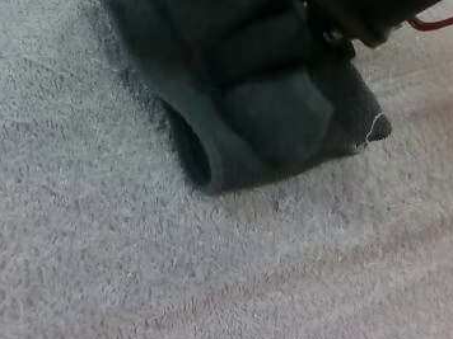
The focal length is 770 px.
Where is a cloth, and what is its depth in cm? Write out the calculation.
Location: (255, 128)
Edge pixels: (158, 95), (304, 16)
Size in the image = √((304 − 158)² + (95 − 16)²) = 166 px
Real size ≈ 8.1 cm
Distance from the camera = focal length × real size / size in the image = 770 × 8.1 / 166 = 37.6 cm
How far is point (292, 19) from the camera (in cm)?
36.5
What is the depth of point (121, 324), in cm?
32.0
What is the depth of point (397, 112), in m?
0.470
